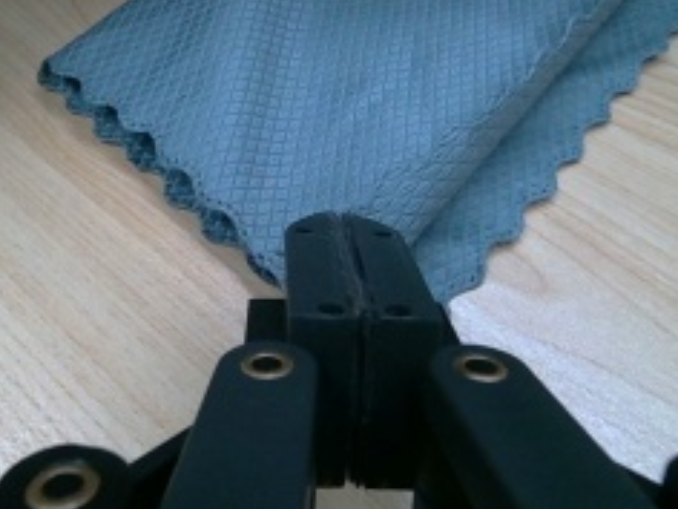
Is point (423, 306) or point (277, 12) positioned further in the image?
point (277, 12)

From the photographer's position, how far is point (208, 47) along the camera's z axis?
0.503 feet

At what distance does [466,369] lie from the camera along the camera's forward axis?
0.070 metres

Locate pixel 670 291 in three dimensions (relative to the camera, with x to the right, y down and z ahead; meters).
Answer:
(0.063, 0.007, 0.125)

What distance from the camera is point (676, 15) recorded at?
168mm

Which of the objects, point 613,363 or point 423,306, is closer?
point 423,306

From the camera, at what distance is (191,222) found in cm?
13.0

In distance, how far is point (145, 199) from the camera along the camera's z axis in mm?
136

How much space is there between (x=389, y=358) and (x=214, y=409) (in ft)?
0.080

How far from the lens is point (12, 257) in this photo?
0.127m

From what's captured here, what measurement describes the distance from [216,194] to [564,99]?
86mm

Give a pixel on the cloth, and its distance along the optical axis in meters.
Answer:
(395, 61), 0.156 meters

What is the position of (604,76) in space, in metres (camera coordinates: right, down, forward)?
(0.064, -0.043, 0.155)

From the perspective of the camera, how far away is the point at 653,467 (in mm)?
107

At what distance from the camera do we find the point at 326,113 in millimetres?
147

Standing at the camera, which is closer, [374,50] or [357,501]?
[357,501]

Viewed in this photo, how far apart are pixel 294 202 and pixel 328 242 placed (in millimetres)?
29

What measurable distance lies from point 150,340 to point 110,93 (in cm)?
6.6
